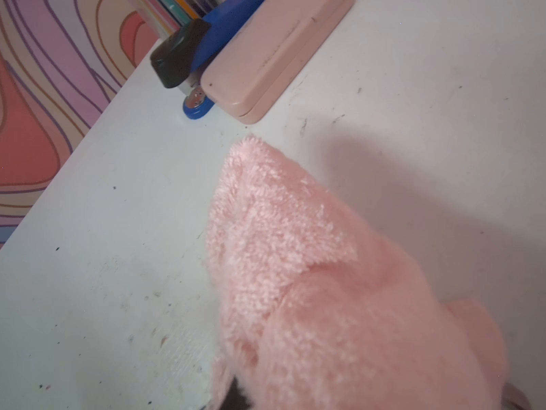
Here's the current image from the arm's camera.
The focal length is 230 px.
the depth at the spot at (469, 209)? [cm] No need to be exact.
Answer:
Approximately 13 cm
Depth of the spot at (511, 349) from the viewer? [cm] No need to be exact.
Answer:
Approximately 11 cm
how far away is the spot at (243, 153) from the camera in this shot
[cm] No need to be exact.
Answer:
Approximately 10 cm
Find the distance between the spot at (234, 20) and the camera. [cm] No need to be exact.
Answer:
Approximately 23 cm
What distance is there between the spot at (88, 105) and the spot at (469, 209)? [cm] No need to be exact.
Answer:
Approximately 51 cm
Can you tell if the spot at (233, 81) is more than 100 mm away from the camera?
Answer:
Yes
